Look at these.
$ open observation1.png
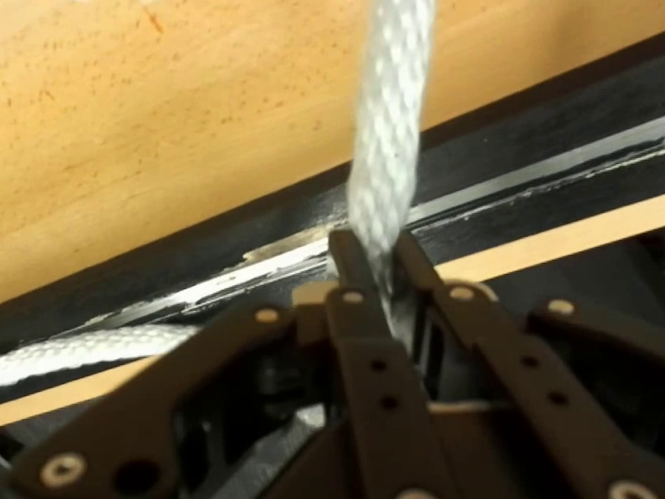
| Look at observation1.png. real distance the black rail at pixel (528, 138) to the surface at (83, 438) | 0.192 m. |
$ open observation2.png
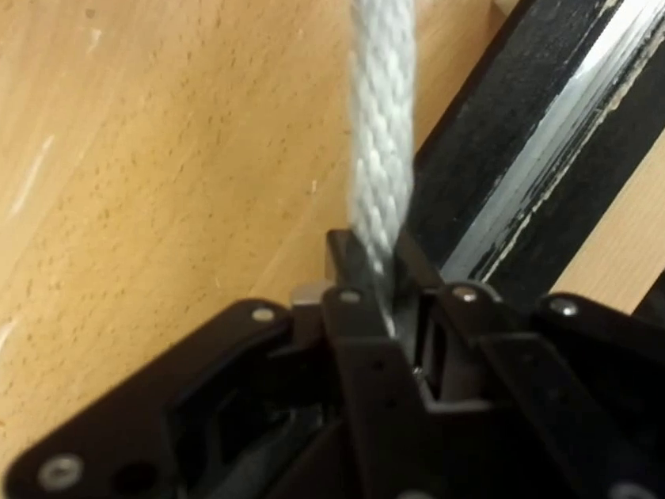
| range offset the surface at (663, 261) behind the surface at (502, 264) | 0.084 m. |
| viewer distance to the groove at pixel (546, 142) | 0.200 m. |
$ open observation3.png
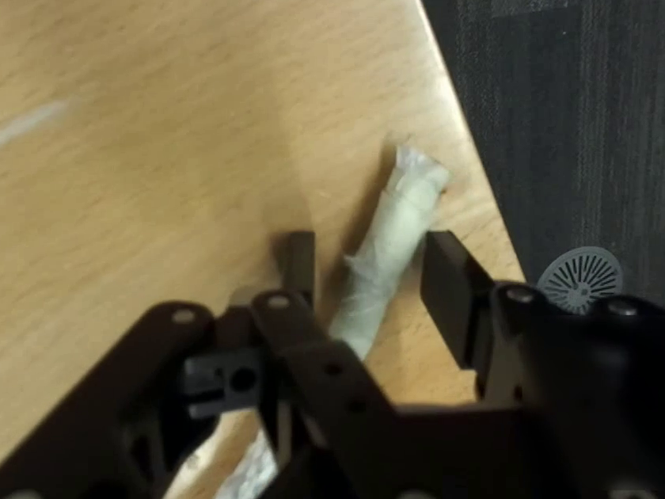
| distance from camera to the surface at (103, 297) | 0.149 m. |
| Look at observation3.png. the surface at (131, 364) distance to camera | 0.099 m. |
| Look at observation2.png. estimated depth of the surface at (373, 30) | 0.143 m. |
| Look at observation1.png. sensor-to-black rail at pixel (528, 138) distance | 0.224 m. |
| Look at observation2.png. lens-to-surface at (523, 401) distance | 0.087 m. |
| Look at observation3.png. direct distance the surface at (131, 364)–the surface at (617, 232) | 1.347 m. |
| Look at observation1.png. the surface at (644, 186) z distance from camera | 0.242 m. |
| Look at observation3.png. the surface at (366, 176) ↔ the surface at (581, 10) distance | 1.118 m. |
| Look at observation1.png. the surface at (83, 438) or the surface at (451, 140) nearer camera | The surface at (83, 438). |
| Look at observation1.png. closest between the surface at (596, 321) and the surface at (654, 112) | The surface at (596, 321). |
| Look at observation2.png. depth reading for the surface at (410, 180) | 0.156 m. |
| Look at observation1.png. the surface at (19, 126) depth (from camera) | 0.282 m. |
